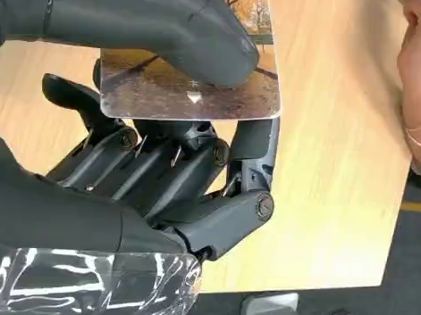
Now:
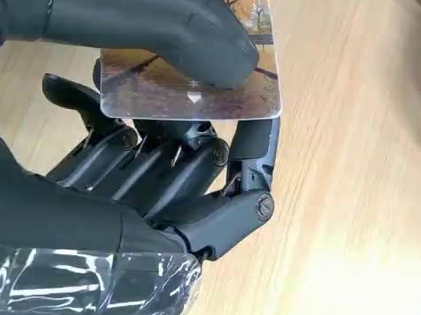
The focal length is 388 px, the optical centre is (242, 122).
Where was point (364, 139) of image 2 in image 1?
[322, 103]
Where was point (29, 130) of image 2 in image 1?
[0, 86]
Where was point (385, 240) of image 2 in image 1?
[346, 198]
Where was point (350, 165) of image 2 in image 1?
[310, 127]
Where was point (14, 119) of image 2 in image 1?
out of view
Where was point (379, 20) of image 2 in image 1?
out of view
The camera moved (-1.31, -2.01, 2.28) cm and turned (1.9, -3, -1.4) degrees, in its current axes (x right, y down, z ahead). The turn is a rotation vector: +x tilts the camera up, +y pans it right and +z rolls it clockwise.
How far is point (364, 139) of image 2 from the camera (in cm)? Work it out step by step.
Same point in image 1: (322, 103)
Lens distortion: small
With the camera's turn undone = (322, 103) rotated by (-1.9, 3, 1.4) degrees = (344, 118)
Disparity in y = 118 - 139 = -21 px
Pixels from centre = 118 - 122 = -4 px
Depth = (focal length * move down - pixels from centre * move ahead) / disparity = (388 * (-2.01) - (-4) * 2.28) / (-21) = (-779.88 - (-9.12)) / (-21) = -770.76 / (-21) = 36.7 cm
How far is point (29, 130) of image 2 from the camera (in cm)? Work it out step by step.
Same point in image 1: (0, 86)
Lens distortion: small
With the camera's turn undone = (0, 86) rotated by (-1.9, 3, 1.4) degrees = (29, 94)
Disparity in y = 94 - 130 = -36 px
Pixels from centre = 94 - 122 = -28 px
Depth = (focal length * move down - pixels from centre * move ahead) / disparity = (388 * (-2.01) - (-28) * 2.28) / (-36) = (-779.88 - (-63.84)) / (-36) = -716.04 / (-36) = 19.9 cm
